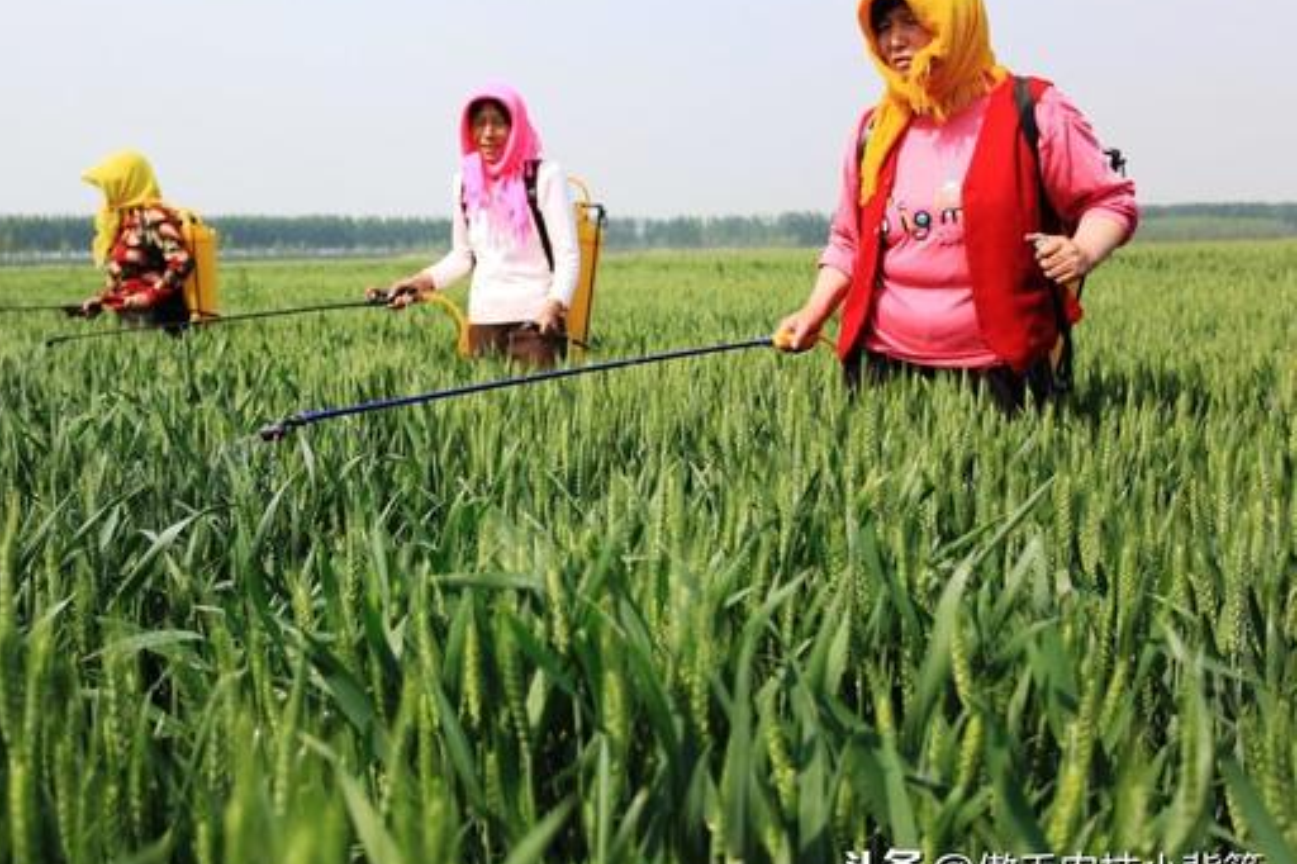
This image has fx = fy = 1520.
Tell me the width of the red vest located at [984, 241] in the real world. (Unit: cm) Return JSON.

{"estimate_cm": 49.0}

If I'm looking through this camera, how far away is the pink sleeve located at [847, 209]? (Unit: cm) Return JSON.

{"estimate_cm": 317.0}

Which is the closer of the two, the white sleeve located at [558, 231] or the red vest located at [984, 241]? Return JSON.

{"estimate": "red vest"}

